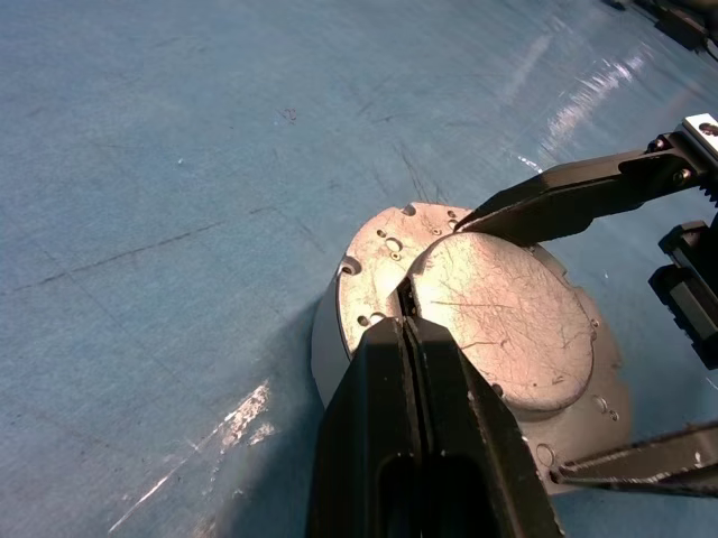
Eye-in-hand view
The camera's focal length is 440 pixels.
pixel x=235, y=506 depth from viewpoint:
11 centimeters
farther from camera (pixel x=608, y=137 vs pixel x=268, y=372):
Pixel x=608, y=137
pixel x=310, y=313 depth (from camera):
15 centimeters
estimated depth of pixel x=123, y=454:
11 centimeters
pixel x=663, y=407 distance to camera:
19 centimeters
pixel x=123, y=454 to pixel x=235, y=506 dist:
3 centimeters
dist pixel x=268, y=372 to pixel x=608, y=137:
34 centimeters
